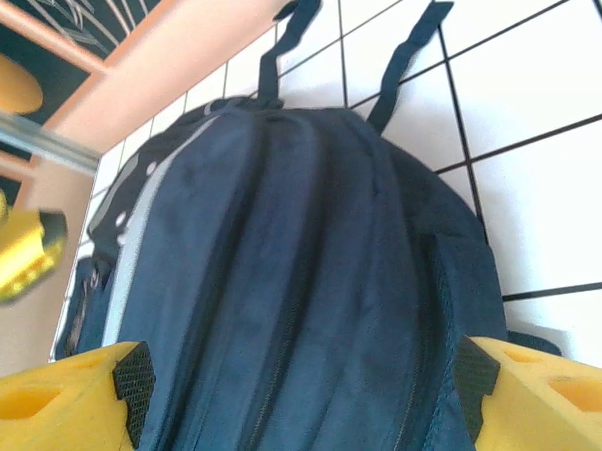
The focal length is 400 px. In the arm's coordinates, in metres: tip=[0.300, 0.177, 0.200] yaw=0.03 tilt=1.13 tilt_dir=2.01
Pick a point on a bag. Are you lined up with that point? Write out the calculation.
Bag: at (304, 275)
Where the gripper would land if it went straight down: (525, 399)
Error right in the picture ≈ -0.051 m
Error up in the picture ≈ 0.053 m
Picture right, in the arm's axes = (cos(yaw), sin(yaw)) = (cos(0.03), sin(0.03)) = (1.000, 0.030)
Picture up, in the arm's axes = (-sin(yaw), cos(yaw)) = (-0.030, 1.000)
Move = error right × picture right + error up × picture up = -0.051 × (1.000, 0.030) + 0.053 × (-0.030, 1.000) = (-0.053, 0.051) m
New position = tip + move = (0.300, 0.177) + (-0.053, 0.051) = (0.247, 0.228) m
Length of the move = √((-0.053)² + 0.051²) = 0.074 m
Lined up (within 0.02 m)? 0.074 ≥ 0.02, so no
